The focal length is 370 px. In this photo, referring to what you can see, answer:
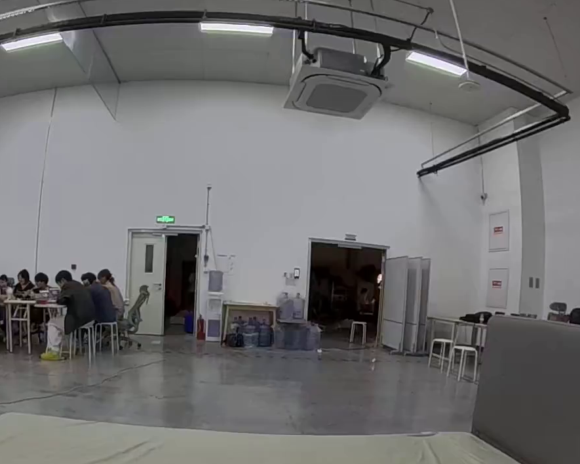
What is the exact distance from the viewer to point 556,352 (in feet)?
3.32

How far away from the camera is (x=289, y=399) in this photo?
333.6cm

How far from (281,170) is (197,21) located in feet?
13.46

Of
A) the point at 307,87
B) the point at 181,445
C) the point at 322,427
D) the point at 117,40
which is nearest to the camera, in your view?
the point at 181,445

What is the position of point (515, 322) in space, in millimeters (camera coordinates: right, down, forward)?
(875, 284, 1257)

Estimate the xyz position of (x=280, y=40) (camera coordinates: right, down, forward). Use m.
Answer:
(-0.045, -3.392, 6.191)

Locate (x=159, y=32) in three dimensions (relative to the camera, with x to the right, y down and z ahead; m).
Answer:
(-2.010, -3.549, 5.708)

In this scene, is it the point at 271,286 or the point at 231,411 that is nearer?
the point at 231,411

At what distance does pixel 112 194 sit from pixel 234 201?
7.821 feet

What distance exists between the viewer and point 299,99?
14.479 feet

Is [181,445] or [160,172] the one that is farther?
[160,172]

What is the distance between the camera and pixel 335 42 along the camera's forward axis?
19.112 feet

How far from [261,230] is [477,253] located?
15.927ft

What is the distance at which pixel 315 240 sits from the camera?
23.988ft

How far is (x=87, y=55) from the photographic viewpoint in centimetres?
532.6

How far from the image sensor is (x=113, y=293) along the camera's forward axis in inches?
198.81

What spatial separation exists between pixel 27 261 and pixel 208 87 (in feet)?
16.66

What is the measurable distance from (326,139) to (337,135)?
0.858 feet

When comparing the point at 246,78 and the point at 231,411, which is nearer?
the point at 231,411

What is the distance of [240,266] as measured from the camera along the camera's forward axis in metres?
6.97

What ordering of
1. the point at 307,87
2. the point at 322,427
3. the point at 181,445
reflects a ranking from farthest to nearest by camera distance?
the point at 307,87 > the point at 322,427 > the point at 181,445

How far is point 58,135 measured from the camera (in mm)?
6682

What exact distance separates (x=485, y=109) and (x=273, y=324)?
6.57m
